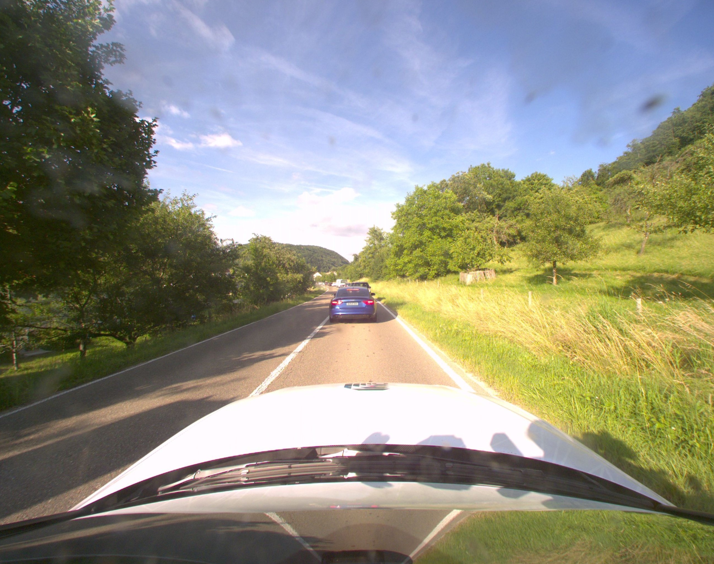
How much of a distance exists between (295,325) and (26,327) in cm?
833

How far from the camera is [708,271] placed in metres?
10.8

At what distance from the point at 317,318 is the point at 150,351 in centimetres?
630

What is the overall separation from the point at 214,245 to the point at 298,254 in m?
19.8

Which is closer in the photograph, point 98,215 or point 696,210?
point 98,215

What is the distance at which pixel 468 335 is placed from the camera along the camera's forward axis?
659 cm

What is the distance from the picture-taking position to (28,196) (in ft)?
18.8

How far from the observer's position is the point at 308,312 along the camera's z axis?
1394 cm

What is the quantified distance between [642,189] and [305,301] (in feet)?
66.9

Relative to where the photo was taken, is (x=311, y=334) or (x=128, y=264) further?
(x=128, y=264)

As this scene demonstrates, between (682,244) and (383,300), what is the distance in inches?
758

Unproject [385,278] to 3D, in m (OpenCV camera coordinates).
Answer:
(6.16, -0.79, 56.32)

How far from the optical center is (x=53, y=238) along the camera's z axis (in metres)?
5.58

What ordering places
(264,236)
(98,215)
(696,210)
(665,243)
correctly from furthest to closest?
(264,236)
(665,243)
(696,210)
(98,215)

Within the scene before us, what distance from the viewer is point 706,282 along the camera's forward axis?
33.3 feet

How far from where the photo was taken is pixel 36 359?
40.1 feet

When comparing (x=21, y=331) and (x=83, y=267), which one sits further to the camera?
(x=21, y=331)

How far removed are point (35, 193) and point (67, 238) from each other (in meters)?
0.80

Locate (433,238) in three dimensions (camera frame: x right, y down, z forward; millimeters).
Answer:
(9107, -5111, 31651)

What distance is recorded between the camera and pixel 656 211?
6.74 m

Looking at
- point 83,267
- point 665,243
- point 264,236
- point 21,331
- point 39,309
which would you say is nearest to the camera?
point 83,267

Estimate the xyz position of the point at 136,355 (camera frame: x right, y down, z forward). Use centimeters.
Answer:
(-453, 148, 564)

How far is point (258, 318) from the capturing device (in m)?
12.0
